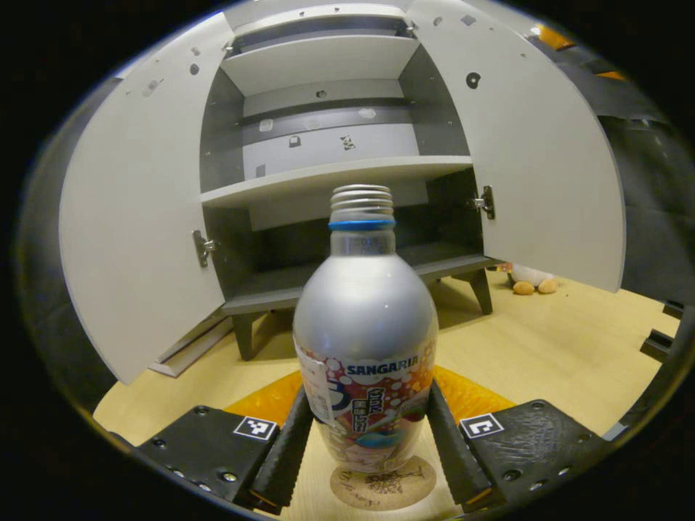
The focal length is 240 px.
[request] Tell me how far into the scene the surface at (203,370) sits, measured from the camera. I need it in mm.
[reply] 316 mm
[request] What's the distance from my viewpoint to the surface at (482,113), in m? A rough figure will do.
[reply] 0.23 m
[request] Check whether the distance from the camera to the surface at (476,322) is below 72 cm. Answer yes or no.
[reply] yes
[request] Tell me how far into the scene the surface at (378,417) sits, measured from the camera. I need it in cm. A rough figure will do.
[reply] 7 cm
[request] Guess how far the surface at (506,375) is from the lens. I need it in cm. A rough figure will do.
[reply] 20 cm
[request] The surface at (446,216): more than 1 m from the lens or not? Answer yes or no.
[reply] no
